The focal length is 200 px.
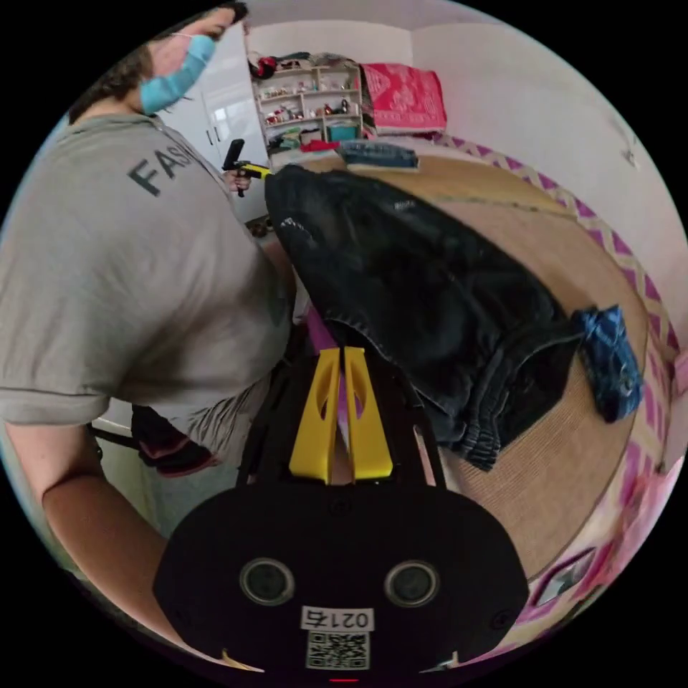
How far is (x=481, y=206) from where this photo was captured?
74.1 cm

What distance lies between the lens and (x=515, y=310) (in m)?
0.388

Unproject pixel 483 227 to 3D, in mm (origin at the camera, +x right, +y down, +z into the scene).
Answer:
(571, -512, 631)

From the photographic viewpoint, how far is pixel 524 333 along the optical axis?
34.2cm

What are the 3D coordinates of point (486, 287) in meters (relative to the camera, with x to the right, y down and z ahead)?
(0.359, -0.164, 0.430)

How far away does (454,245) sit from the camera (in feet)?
1.699

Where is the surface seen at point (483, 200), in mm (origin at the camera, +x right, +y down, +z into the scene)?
(770, -843, 784)

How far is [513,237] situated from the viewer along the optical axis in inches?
23.91

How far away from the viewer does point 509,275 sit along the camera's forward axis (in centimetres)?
44.7

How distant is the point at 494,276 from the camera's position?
1.464ft

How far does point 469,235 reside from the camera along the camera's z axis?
0.550m

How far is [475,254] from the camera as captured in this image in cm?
49.8
